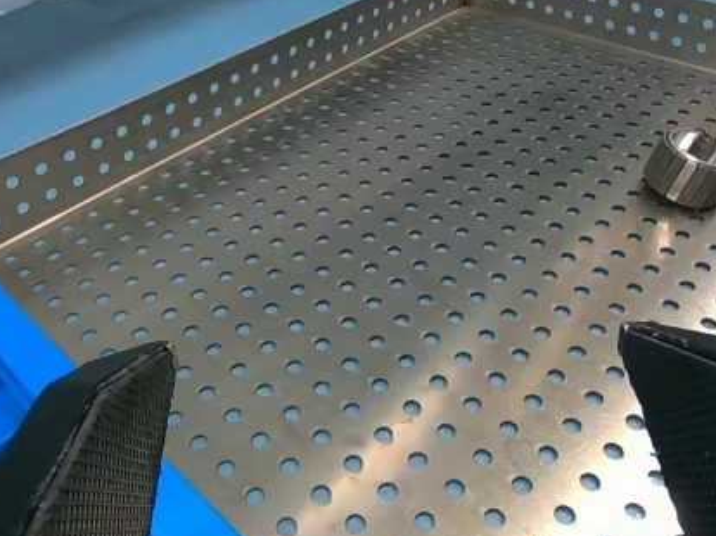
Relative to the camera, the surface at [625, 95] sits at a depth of 39.5 cm.
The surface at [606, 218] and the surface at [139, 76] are 30.3 cm apart.
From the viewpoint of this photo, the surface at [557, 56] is 43.3 cm away.
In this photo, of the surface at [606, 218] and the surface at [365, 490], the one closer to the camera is the surface at [365, 490].
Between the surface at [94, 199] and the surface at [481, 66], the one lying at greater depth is the surface at [481, 66].
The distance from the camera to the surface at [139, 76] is 43.4 cm.
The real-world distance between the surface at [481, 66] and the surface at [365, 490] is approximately 30.0 cm.
